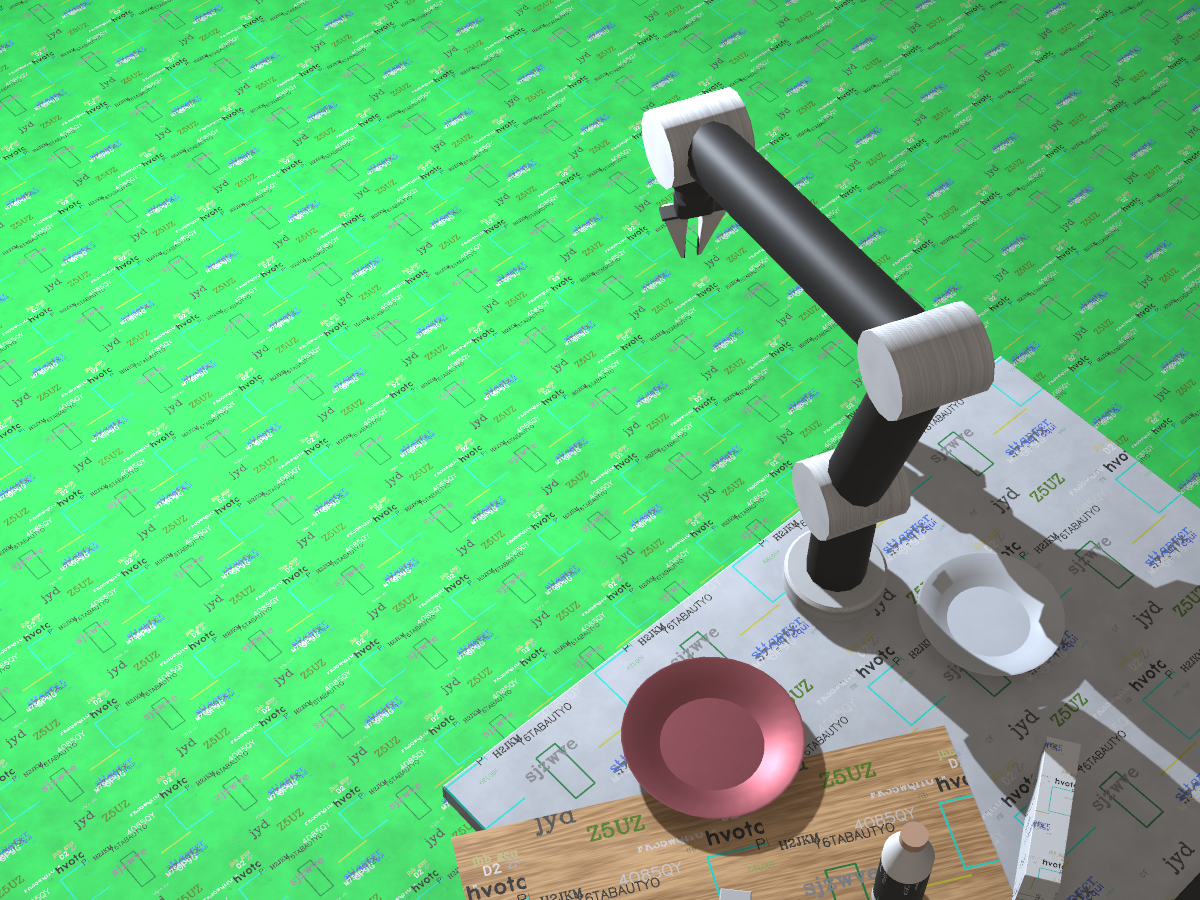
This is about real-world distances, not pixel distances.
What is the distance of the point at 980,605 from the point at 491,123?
202.7 centimetres

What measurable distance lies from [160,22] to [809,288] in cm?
259.0

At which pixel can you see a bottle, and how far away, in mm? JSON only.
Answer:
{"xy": [904, 865], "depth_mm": 2271}

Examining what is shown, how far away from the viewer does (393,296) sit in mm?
4031

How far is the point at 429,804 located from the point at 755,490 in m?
0.830

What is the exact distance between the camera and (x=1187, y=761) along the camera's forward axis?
248.8 cm

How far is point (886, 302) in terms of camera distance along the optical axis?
218.4 centimetres

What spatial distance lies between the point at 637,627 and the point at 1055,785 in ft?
4.313

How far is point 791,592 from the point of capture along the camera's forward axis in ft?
8.512

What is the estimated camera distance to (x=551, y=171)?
13.898ft

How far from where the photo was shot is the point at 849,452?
92.02 inches

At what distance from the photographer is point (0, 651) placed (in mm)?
3544

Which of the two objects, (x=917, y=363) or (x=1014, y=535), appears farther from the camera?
(x=1014, y=535)

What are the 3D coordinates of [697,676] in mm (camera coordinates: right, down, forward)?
(116, 269, 2530)

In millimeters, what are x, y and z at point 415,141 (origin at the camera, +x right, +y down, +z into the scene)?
(-371, -621, 4281)

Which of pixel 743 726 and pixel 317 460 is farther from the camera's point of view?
pixel 317 460

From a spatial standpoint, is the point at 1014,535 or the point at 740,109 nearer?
the point at 740,109

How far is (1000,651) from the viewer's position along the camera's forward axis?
8.433 ft
